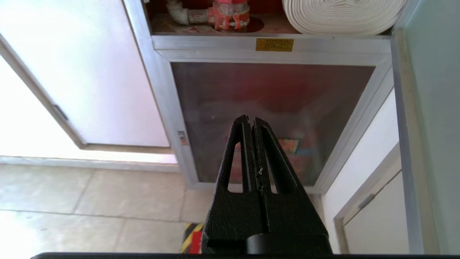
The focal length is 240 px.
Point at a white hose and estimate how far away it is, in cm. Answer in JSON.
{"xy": [363, 17], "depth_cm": 55.3}
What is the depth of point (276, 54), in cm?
60.1
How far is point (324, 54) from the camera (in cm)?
59.5
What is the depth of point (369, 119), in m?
0.76
